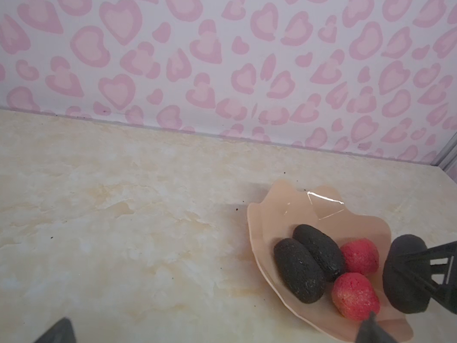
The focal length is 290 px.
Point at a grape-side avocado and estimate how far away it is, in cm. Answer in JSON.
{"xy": [299, 270], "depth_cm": 38.4}
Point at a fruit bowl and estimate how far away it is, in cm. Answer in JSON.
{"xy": [290, 207], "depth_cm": 49.4}
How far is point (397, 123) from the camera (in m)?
0.75
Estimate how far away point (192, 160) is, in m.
0.58
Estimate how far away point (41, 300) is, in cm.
33.3
